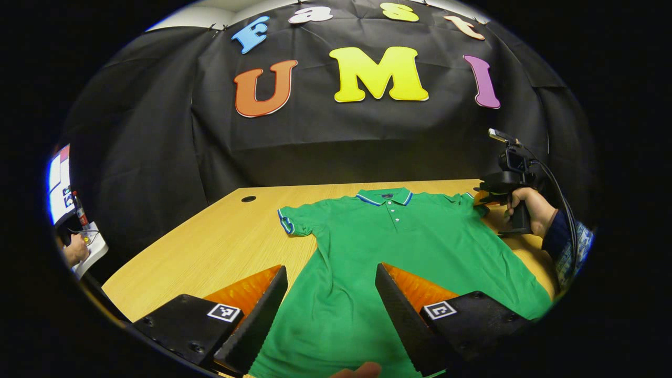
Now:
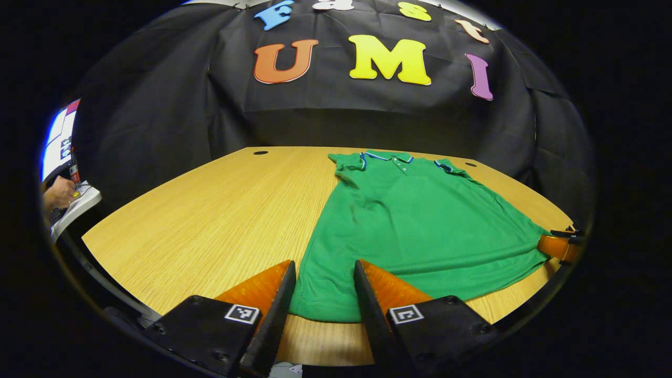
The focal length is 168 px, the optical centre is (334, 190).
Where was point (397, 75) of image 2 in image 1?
[388, 93]
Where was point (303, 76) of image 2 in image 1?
[285, 106]
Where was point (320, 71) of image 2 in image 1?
[302, 97]
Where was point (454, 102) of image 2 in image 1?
[457, 117]
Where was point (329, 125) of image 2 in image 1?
[319, 161]
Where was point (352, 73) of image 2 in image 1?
[337, 97]
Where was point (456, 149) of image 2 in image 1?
[464, 172]
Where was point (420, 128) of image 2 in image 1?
[420, 154]
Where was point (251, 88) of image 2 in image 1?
[235, 123]
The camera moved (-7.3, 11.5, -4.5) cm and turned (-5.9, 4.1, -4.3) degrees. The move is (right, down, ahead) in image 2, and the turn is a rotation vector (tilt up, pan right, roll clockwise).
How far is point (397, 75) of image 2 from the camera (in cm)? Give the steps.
Match in image 1: (388, 93)
Lens distortion: too large to triangulate
Depth ≈ 54.3 cm
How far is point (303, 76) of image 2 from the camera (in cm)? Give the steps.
Match in image 1: (285, 106)
Lens distortion: too large to triangulate
Depth ≈ 58.6 cm
